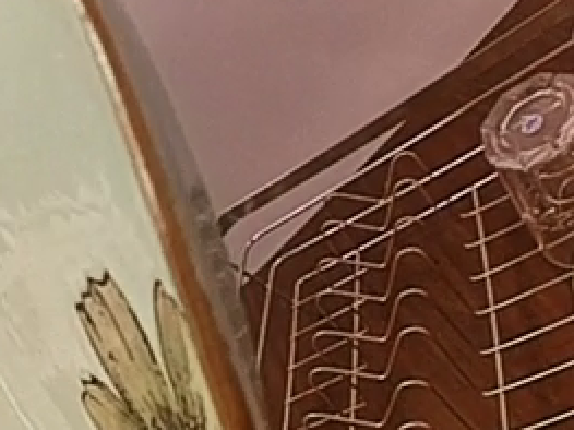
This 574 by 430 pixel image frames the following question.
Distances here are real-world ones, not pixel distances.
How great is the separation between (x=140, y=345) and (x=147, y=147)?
57 mm

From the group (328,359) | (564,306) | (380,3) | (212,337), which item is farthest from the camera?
(380,3)

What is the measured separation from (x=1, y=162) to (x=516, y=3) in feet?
2.151

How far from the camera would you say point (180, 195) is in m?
0.075

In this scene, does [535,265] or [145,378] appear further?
[535,265]

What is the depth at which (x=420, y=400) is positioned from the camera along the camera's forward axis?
453 mm

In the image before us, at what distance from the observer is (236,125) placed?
70.0cm

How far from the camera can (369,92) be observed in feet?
2.384

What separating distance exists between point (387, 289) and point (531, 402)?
171mm

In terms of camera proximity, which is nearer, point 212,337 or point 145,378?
point 212,337

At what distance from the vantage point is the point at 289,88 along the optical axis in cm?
70.2

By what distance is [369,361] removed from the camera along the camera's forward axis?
19.98 inches

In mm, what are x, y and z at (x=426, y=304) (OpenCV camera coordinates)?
(96, 62, 501)

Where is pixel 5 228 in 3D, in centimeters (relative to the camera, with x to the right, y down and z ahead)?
(-6.2, 0.4, 15.7)

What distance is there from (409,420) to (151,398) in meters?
0.352

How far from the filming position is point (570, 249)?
41.2 centimetres

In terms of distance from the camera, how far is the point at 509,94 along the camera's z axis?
0.413 meters

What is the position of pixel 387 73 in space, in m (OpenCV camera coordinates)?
(0.101, -0.140, 0.724)

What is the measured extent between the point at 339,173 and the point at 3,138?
568 millimetres

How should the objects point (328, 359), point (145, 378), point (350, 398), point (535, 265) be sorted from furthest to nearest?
1. point (328, 359)
2. point (350, 398)
3. point (535, 265)
4. point (145, 378)

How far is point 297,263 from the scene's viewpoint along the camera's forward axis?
2.140ft

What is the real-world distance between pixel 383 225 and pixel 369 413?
0.570 ft

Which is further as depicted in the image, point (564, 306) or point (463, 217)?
point (463, 217)
